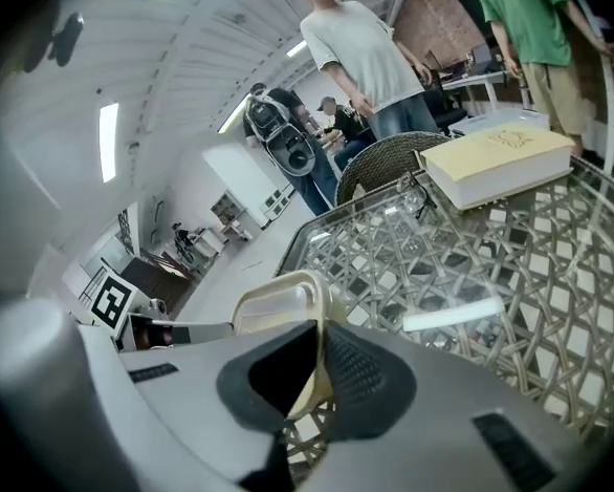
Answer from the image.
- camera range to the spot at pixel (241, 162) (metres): 3.74
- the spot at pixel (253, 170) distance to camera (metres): 3.98
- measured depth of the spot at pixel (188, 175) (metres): 3.24
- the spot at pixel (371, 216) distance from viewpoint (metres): 0.28
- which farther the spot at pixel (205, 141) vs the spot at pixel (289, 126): spot at pixel (205, 141)
